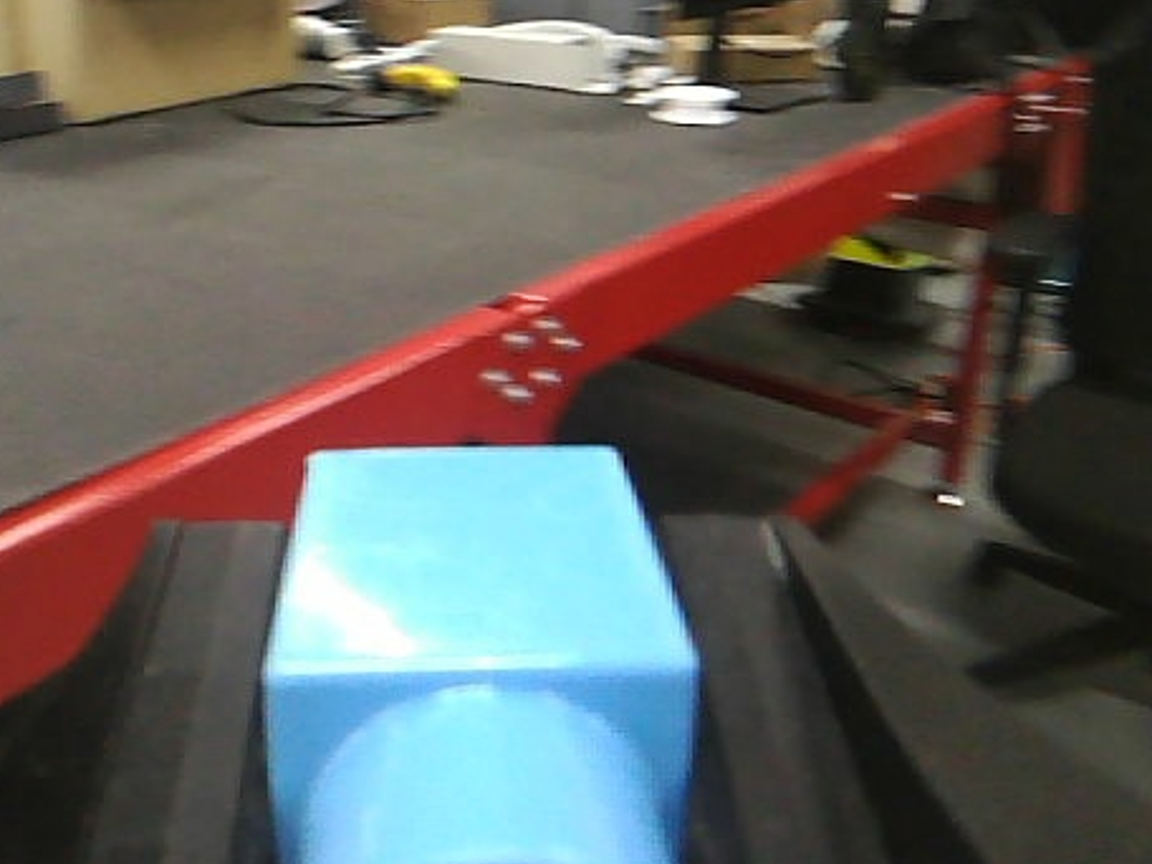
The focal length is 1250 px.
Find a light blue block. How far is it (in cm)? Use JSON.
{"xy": [481, 665], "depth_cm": 9.0}
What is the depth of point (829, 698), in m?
0.096
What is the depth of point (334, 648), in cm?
9.2
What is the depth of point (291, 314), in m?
1.004
